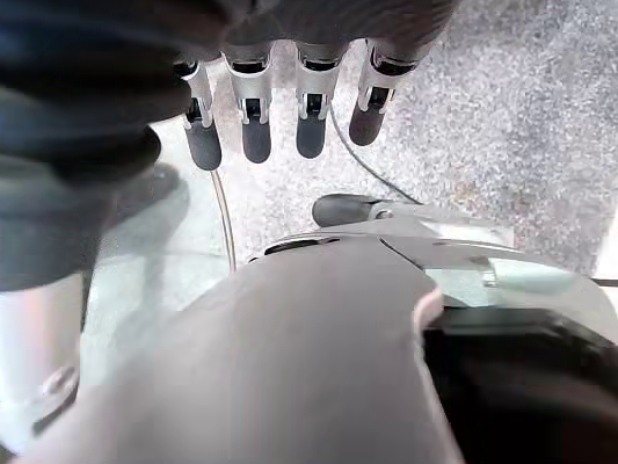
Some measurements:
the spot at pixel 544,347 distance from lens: 3.1 inches
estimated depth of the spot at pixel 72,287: 2.3 inches
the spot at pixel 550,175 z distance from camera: 22.0 inches
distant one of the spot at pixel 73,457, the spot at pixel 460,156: the spot at pixel 460,156
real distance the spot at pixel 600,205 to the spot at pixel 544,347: 23.8 inches
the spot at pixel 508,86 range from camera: 22.4 inches
